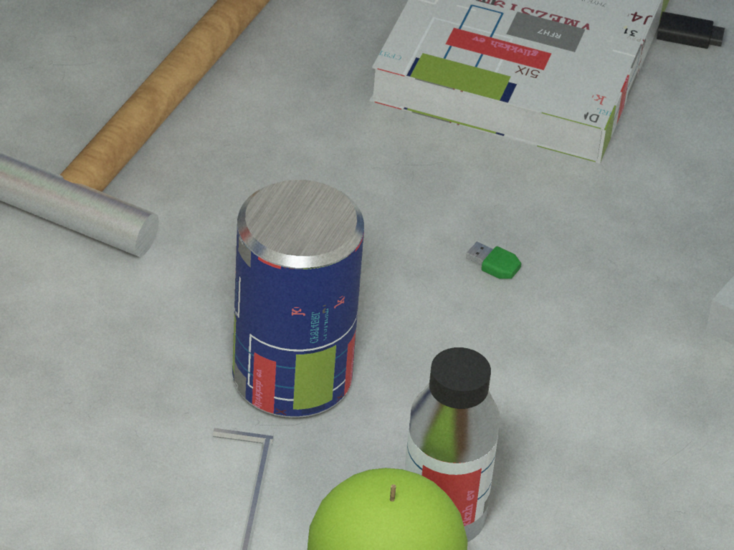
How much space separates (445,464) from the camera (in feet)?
4.306

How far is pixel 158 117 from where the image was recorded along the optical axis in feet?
5.110

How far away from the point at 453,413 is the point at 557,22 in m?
0.408

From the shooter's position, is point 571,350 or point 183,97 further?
point 183,97

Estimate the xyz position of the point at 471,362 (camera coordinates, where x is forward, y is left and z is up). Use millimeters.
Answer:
(1299, -52, -44)

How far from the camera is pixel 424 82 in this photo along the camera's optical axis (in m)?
1.583

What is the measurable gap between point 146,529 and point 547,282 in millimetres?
293

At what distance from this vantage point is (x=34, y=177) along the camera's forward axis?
1.500 meters

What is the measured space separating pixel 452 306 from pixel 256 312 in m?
0.160

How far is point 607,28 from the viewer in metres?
1.626

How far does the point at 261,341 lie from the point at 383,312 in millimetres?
121

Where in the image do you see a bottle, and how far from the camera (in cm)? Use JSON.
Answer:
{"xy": [456, 433], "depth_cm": 130.0}

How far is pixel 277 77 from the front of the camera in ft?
5.303

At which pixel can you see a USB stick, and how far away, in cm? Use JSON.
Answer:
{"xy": [494, 261], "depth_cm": 150.0}

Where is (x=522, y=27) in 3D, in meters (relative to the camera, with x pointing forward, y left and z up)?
(1.621, -0.096, 0.154)

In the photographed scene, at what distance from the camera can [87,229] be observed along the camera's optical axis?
149.1 centimetres

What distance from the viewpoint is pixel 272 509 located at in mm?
1369

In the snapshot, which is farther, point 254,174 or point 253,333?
point 254,174

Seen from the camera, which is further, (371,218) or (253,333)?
(371,218)
